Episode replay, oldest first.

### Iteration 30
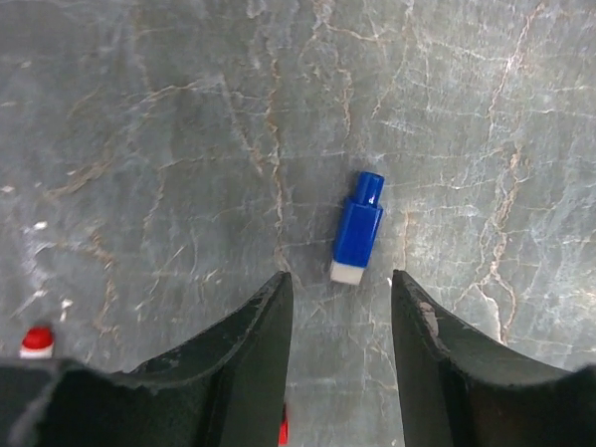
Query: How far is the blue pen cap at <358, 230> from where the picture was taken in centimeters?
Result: 15.0 cm

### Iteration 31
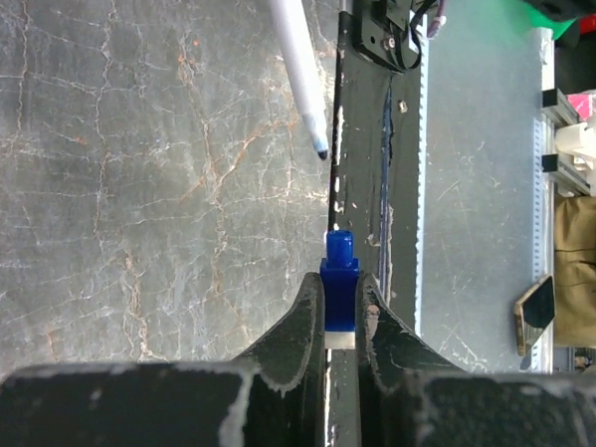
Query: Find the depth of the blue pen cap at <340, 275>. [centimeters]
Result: 13.3 cm
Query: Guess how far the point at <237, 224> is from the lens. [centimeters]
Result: 26.4 cm

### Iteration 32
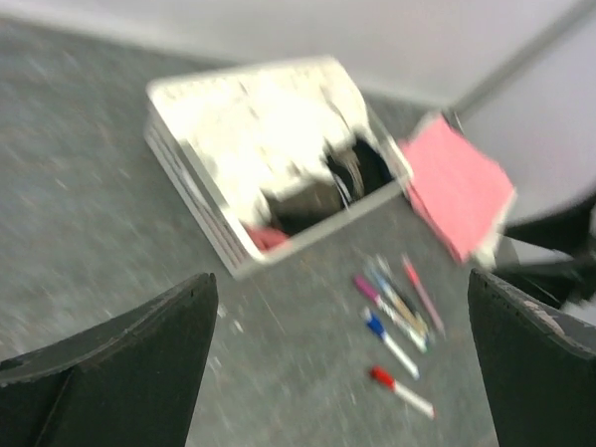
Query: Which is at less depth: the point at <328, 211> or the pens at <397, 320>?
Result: the point at <328, 211>
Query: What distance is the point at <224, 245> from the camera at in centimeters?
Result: 46.5 cm
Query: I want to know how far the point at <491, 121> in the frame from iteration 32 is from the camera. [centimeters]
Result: 87.2 cm
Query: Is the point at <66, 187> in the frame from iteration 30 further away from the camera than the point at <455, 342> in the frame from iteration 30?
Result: yes
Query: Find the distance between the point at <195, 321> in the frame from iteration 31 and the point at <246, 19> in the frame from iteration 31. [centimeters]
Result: 18.5 cm
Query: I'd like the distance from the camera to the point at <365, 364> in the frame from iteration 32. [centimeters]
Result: 51.8 cm
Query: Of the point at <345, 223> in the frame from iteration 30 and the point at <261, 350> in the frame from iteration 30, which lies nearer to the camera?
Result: the point at <261, 350> in the frame from iteration 30
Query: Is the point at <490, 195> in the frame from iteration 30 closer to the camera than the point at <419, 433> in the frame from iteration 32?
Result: yes
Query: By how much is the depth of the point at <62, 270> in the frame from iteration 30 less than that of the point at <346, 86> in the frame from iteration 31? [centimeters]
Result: 16.6 cm
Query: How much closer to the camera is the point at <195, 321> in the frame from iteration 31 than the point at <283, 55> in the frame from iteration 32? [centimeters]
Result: 43.3 cm
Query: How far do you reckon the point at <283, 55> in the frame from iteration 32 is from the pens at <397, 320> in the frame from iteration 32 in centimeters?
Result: 43.6 cm
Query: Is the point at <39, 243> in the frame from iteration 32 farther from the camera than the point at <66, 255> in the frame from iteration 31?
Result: yes
